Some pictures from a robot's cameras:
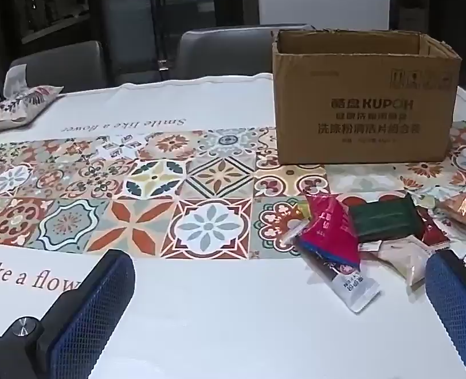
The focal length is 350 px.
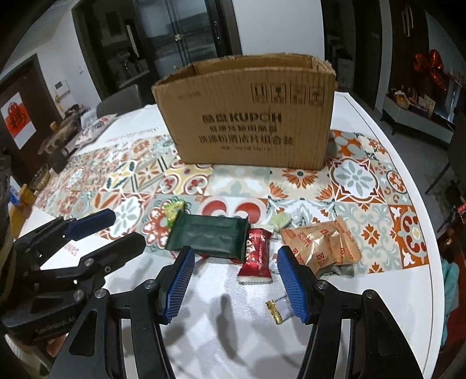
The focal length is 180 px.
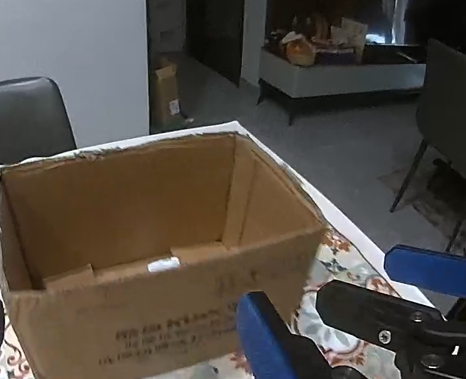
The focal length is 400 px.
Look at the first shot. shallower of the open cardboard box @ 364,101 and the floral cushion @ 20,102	the open cardboard box
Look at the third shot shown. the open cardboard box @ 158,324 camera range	0.269 m
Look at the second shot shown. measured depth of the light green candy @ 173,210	0.231 m
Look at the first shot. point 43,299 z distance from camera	0.309 m
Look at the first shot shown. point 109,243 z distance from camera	0.371 m
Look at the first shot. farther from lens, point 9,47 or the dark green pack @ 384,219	point 9,47
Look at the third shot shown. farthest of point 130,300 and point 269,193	point 269,193
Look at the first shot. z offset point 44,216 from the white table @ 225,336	0.156 m
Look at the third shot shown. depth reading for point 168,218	0.410 m
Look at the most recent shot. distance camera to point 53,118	0.621 m
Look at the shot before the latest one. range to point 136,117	0.583 m
